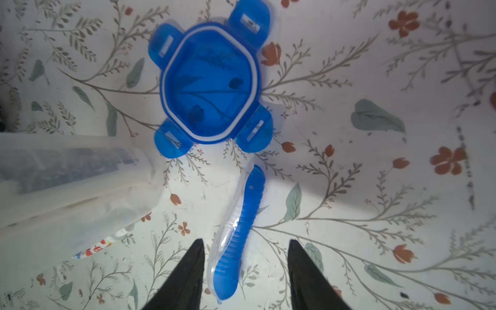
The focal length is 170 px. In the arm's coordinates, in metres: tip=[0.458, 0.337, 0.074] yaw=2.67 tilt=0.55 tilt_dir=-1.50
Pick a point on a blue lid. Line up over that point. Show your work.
Blue lid: at (207, 61)
Where the gripper would land: (263, 220)
Offset right in the image ≈ -0.045 m
Offset up in the image ≈ 0.119 m
Image right, in the arm's axes = (cos(yaw), sin(yaw)) = (cos(2.67), sin(2.67)) = (-0.891, 0.454)
Image up, in the arm's axes = (-sin(yaw), cos(yaw)) = (-0.454, -0.891)
Move = offset right × image right + offset up × image up = -0.045 × (-0.891, 0.454) + 0.119 × (-0.454, -0.891) = (-0.014, -0.126) m
Target = tip + move = (0.458, 0.337) + (-0.014, -0.126) = (0.444, 0.211) m
Length of the move = √((-0.014)² + (-0.126)²) = 0.127 m
Lined up before the move (within 0.02 m)? 0.127 ≥ 0.02, so no
